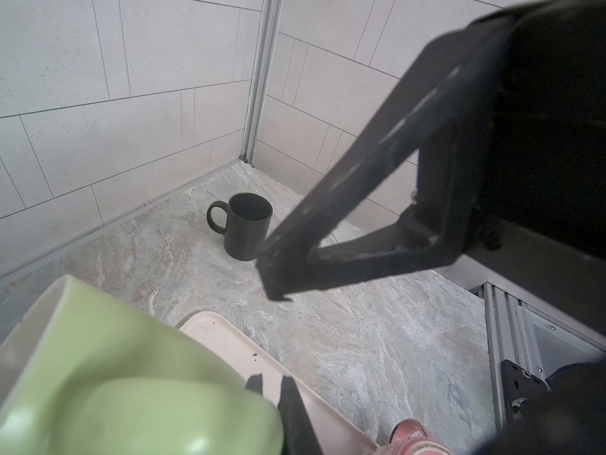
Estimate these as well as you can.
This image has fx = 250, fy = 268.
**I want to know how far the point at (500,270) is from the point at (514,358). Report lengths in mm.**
590 mm

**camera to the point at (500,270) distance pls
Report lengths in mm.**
96 mm

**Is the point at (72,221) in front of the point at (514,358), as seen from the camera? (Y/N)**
Y

